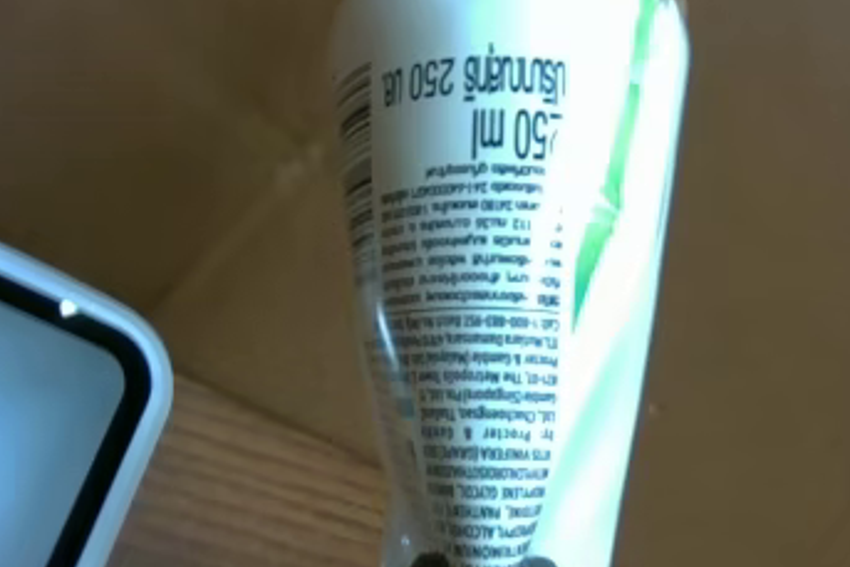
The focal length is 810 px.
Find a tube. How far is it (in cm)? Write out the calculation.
Location: (509, 38)
Edge pixels: (360, 310), (652, 310)
Size in pixels = 652 - 360 = 292 px
Actual size ~ 3.7 cm
Depth = focal length * actual size / size in pixels = 810 * 3.7 / 292 = 10.3 cm
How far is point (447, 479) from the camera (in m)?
0.092
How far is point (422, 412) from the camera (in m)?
0.095
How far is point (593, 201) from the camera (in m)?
0.097
